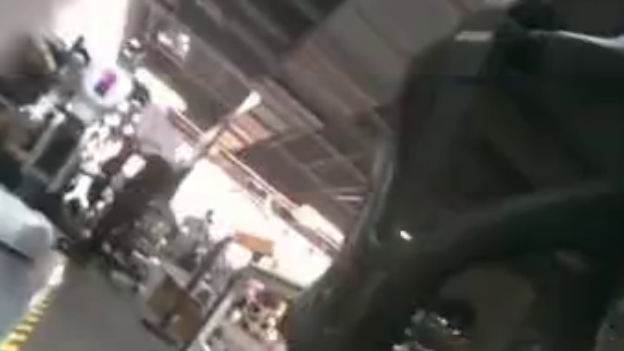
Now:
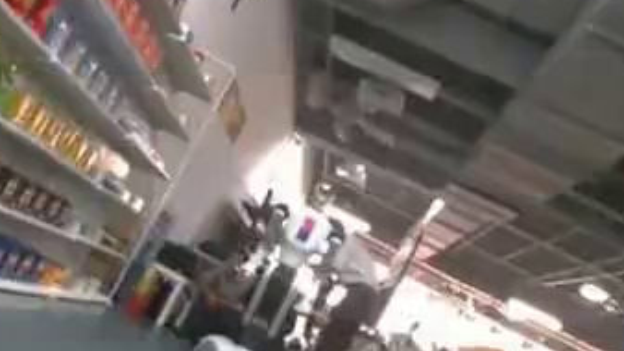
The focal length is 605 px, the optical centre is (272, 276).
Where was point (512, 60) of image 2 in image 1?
out of view
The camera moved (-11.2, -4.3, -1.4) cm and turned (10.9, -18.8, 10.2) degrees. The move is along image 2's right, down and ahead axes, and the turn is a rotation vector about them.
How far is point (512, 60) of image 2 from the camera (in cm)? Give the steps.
Same point in image 1: out of view, so can't triangulate
Depth by eye ≈ 491.9 cm
